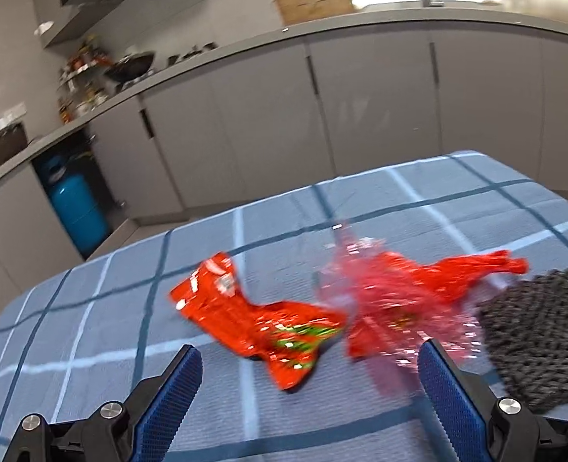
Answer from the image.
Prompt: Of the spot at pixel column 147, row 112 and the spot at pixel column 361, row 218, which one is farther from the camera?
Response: The spot at pixel column 147, row 112.

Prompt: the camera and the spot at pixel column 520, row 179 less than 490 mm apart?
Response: Yes.

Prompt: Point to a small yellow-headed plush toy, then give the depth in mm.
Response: Not in the image.

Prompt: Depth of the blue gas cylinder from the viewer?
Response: 1463 mm.

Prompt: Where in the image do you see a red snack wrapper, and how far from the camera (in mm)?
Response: column 260, row 325, 214 mm

